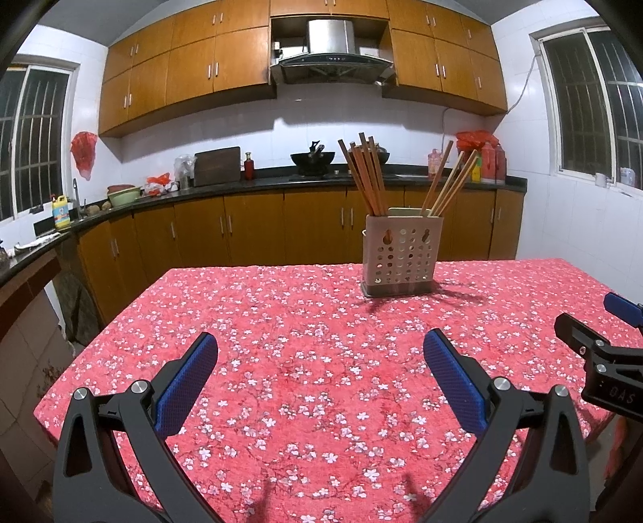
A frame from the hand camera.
distance from the surface at [261, 350] to the surface at [347, 216] is roughly 1.3 m
The range from the camera to the surface at [236, 201] is 1.4 m.
The surface at [261, 85] sits 1.4 m from the camera.
Along the camera's viewing axis, the surface at [261, 350] is 0.3 m out.
The distance from the camera to the surface at [408, 95] exceeds that to the surface at [191, 418] by 1.4 m.
